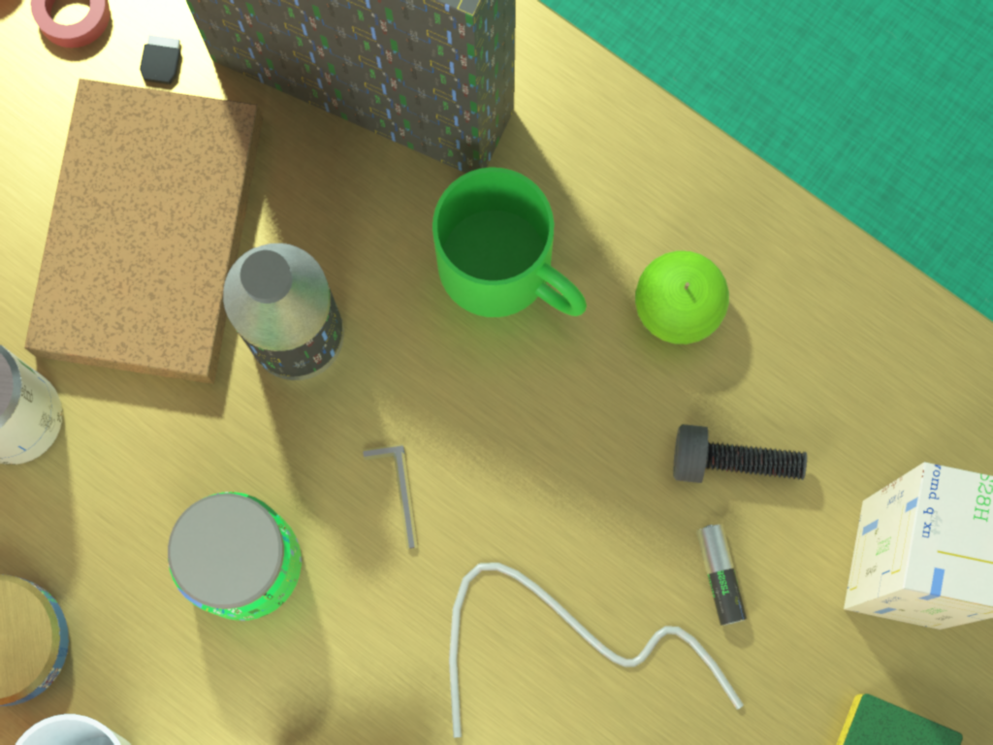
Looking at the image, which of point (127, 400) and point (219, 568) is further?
point (127, 400)

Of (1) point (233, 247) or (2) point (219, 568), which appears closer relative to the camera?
(2) point (219, 568)

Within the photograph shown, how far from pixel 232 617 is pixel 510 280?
282 mm

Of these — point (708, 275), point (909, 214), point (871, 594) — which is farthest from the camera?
point (909, 214)

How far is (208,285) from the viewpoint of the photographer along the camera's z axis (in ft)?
4.280

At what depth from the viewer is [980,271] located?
1.958 metres

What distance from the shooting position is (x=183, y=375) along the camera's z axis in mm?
1309

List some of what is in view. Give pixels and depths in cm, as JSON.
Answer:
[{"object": "box", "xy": [926, 549], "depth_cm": 110.7}]

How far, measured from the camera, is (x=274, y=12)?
3.906ft

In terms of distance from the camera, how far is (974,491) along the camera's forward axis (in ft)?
3.651

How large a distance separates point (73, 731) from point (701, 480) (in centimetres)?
43.7

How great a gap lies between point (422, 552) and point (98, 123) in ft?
1.201

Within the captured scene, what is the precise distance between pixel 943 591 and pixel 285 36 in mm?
529

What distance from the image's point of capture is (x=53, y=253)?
51.54 inches

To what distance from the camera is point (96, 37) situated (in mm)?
1368

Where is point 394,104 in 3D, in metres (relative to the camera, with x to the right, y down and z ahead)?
(-0.067, -0.175, 1.267)

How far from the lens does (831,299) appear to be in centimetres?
133.4

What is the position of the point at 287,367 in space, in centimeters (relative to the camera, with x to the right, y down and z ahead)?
(-13.7, -0.4, 127.6)
